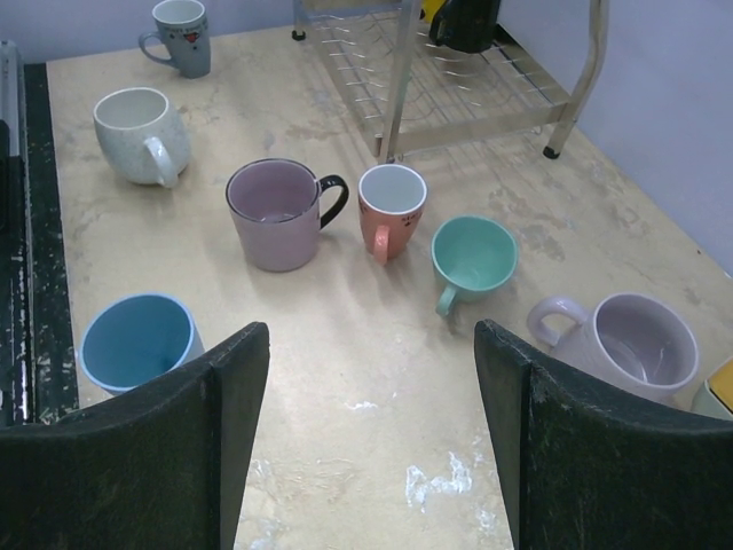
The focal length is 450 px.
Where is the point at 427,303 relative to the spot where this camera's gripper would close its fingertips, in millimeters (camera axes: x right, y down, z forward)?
(58, 8, 330)

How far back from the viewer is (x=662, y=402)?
0.367 metres

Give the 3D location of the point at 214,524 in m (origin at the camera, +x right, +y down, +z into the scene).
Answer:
(-0.035, 0.053, 0.098)

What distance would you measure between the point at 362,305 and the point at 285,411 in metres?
0.133

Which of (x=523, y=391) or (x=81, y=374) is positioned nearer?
(x=523, y=391)

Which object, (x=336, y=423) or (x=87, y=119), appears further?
(x=87, y=119)

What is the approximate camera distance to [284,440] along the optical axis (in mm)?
390

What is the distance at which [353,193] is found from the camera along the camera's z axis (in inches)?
22.17

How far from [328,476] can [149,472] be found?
33.3 centimetres

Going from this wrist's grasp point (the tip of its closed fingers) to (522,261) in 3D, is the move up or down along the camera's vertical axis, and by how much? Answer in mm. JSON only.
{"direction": "up", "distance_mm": 38}

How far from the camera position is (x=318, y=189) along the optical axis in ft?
1.461

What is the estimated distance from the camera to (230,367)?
10.9cm

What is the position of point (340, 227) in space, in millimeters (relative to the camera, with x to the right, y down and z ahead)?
(-39, -63, 530)

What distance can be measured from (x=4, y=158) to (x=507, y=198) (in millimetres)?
620

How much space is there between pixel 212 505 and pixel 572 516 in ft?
0.239

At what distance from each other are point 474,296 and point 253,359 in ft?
1.094

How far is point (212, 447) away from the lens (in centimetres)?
9.7

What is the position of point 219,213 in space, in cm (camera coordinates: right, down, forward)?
(-18.2, -7.9, 52.9)

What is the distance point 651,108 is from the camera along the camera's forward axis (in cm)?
56.8

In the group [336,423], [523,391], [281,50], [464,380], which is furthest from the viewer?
[281,50]

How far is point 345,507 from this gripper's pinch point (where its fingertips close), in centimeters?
27.3

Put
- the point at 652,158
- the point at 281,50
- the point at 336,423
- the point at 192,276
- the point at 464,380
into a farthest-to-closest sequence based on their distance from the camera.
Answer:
the point at 281,50, the point at 652,158, the point at 192,276, the point at 464,380, the point at 336,423

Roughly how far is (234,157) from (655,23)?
21.44 inches

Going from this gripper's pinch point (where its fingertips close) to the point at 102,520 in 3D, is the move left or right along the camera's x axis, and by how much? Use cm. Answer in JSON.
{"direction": "left", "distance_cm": 3.7}

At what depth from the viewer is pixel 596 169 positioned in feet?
2.054

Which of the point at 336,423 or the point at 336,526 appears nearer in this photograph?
the point at 336,526

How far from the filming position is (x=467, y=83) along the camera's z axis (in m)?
0.720
